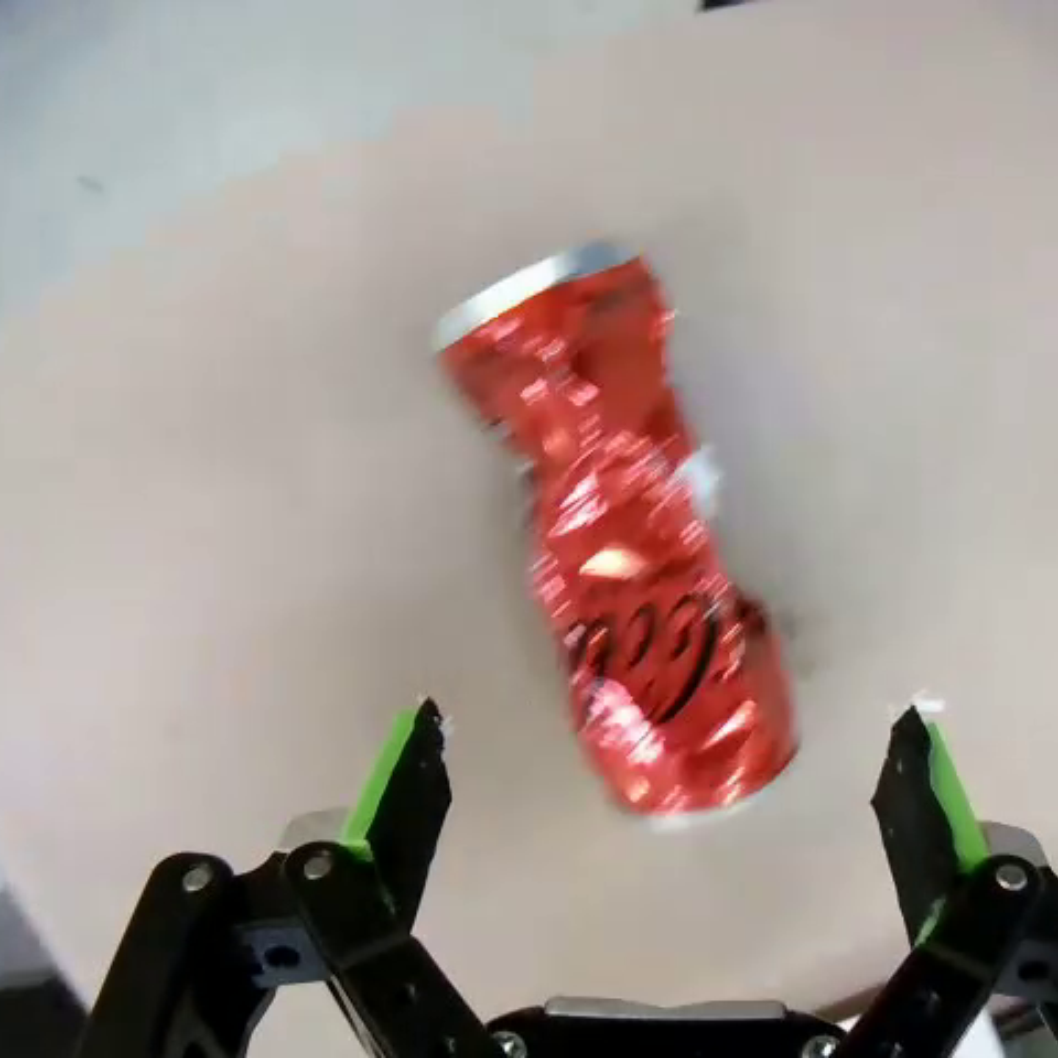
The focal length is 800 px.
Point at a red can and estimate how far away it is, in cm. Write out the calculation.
Location: (679, 695)
Opposite edges: (531, 267), (727, 805)
Span in pixels = sqrt((727 - 531)**2 + (805 - 267)**2) = 573 px
Real span ~ 12.6 cm
Depth = focal length * real span / span in pixels = 800 * 12.6 / 573 = 17.6 cm
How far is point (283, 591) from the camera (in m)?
0.21
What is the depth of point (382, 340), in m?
0.20
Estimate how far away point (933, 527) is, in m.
0.21
